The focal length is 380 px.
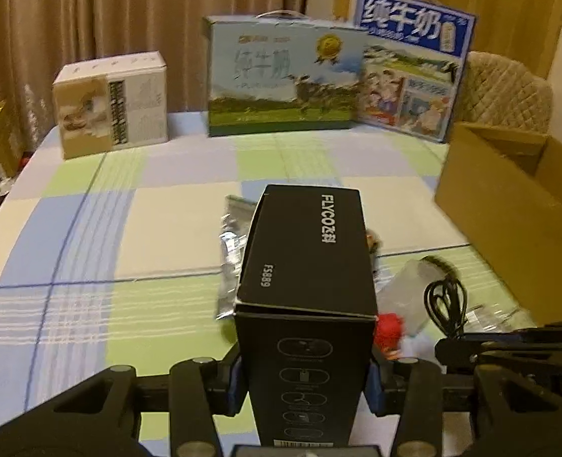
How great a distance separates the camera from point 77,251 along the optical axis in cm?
38.3

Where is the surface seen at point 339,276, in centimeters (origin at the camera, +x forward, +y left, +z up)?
(11.3, -1.8, -1.4)

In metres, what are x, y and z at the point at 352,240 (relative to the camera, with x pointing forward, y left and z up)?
(0.127, -0.024, -0.004)

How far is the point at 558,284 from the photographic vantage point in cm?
30.1

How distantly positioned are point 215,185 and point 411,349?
33.1 centimetres

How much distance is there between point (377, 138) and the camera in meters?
0.69

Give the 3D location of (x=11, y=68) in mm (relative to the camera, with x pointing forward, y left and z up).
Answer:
(1163, 1123, 679)

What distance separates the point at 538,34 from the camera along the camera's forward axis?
75.4cm

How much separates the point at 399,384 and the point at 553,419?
1.91 inches

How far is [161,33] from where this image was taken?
1.30m

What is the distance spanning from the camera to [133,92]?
53.1cm

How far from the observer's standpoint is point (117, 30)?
122.9 centimetres

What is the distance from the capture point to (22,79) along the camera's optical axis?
1.19m

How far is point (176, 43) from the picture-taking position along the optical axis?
1.36 m

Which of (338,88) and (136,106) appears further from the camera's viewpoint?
(338,88)

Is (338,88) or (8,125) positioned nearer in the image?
(338,88)

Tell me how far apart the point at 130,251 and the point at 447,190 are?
41.6cm

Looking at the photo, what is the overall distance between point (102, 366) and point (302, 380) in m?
0.23

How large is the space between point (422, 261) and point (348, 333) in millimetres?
325

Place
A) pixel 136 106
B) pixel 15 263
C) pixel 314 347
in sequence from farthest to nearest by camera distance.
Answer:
pixel 136 106, pixel 15 263, pixel 314 347

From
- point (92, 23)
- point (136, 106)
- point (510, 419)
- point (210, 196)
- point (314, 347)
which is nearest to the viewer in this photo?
point (510, 419)

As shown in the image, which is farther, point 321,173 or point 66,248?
point 321,173

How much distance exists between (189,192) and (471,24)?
57.8 centimetres
